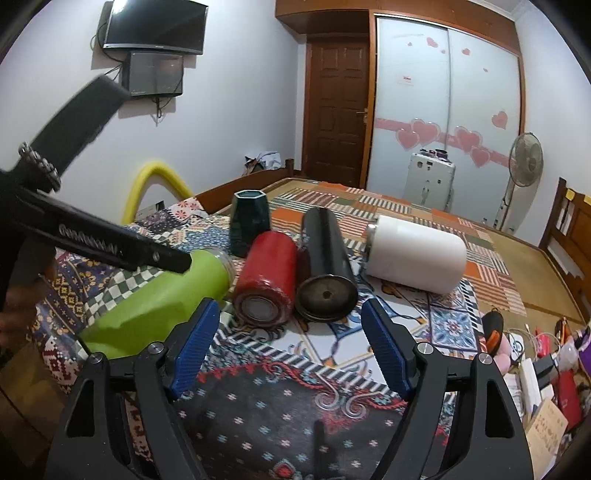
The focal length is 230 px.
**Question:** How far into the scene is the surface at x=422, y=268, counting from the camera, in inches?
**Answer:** 9.7

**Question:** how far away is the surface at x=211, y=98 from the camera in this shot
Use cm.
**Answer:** 139.4

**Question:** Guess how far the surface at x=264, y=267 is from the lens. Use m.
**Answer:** 0.222

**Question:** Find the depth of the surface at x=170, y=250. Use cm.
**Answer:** 15.0

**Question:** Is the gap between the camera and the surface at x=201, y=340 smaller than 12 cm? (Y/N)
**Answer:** Y

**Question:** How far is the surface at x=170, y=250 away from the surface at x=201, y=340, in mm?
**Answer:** 88

